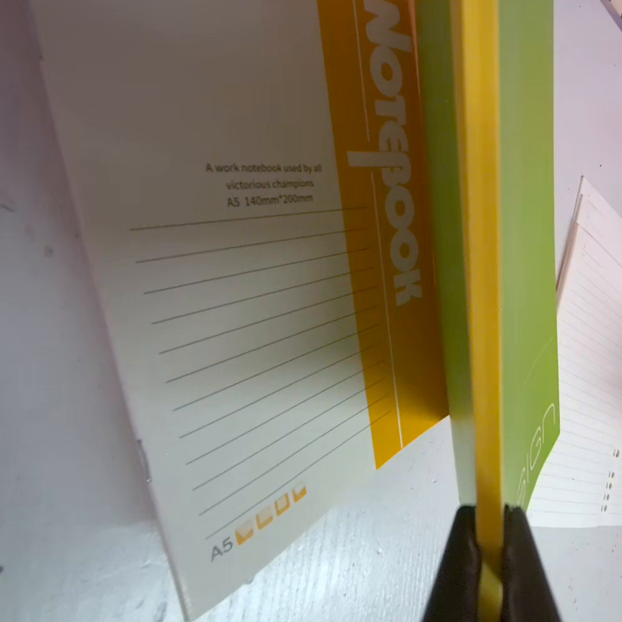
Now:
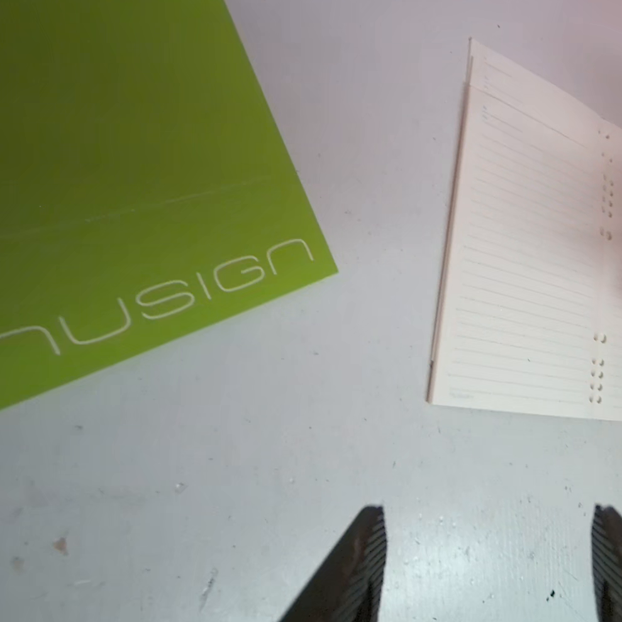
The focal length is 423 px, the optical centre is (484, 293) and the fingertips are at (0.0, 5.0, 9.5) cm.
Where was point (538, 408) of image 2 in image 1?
[568, 520]
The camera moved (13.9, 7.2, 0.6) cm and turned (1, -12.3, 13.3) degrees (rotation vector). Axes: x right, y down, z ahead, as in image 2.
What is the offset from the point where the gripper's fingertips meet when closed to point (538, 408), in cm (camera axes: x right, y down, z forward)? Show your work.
In image 1: (568, 520)
Lens distortion: small
Corrected for the turn = (568, 520) rotated by (-1, 12.3, -13.3) degrees = (726, 510)
Shift in x = 726 − 538 = 188 px
Pixels from centre = 726 − 484 = 242 px
Depth = (focal length × move right − pixels from centre × move ahead) / shift = (423 × 13.9 − 242 × 0.6) / 188 = (5879.7 − 145.2) / 188 = 5734.5 / 188 = 30.5 cm
Right of the camera ≈ 3.9 cm
Down from the camera ≈ 7.8 cm
Offset = (right, down, depth) − fingertips = (3.9, 7.8, 30.5) − (0.0, 5.0, 9.5) = (3.9, 2.8, 21.0) cm
Between the fingers? no
